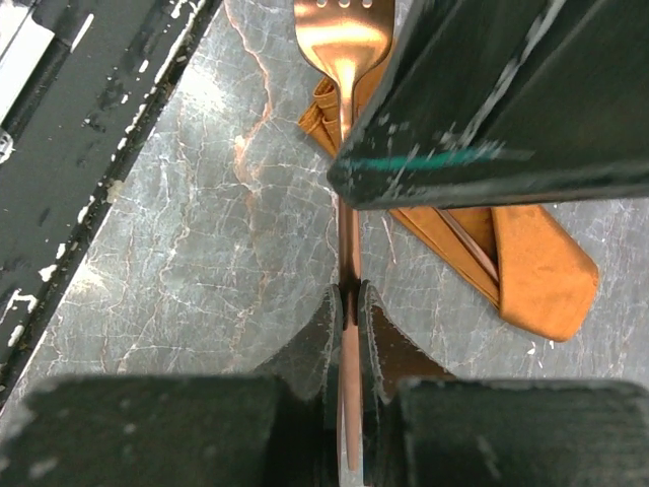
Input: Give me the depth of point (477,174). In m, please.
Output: 0.082 m
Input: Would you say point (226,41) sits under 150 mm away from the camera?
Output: no
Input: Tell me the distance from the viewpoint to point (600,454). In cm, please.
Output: 2.9 cm
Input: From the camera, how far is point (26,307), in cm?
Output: 22.7 cm
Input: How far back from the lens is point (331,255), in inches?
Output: 11.2 in
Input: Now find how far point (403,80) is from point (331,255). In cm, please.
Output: 19.7 cm
